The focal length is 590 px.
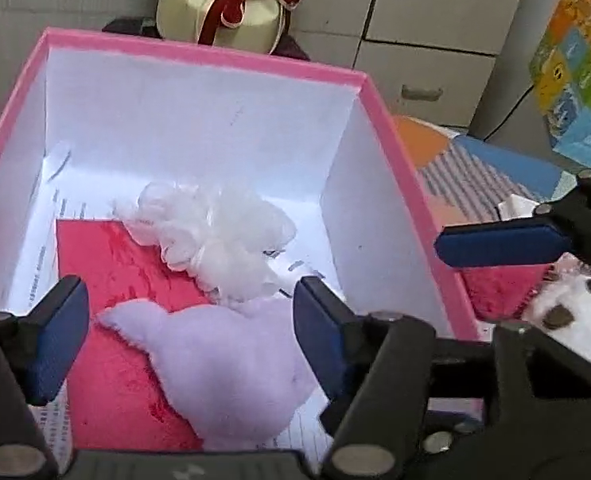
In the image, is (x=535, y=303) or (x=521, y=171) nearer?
(x=535, y=303)

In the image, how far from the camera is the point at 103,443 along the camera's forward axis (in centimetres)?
25.8

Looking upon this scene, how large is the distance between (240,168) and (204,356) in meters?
0.166

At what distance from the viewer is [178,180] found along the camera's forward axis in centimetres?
40.0

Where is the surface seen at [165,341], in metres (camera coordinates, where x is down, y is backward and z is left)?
(0.049, -0.274, 0.060)

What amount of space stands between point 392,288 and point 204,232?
106 mm

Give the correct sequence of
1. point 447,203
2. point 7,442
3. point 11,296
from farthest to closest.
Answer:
point 447,203 → point 11,296 → point 7,442

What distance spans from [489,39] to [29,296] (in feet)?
3.731

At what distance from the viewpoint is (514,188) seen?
0.545 metres

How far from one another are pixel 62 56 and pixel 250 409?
0.230 metres

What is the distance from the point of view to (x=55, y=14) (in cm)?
90.5

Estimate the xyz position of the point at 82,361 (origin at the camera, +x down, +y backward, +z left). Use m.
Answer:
(0.065, -0.286, 0.106)

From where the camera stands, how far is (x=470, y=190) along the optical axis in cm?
52.1

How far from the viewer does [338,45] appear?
43.38 inches

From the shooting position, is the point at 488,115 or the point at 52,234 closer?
the point at 52,234

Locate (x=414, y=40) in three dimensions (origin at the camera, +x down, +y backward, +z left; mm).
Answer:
(-391, -1135, -251)

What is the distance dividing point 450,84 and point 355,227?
984mm

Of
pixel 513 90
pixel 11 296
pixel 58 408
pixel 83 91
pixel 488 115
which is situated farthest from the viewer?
pixel 488 115

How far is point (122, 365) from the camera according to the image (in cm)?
29.2

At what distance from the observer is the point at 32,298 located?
30.6cm

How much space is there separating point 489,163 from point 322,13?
1.955ft

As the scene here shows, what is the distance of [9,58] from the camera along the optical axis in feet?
3.079

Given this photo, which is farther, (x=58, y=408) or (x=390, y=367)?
(x=58, y=408)
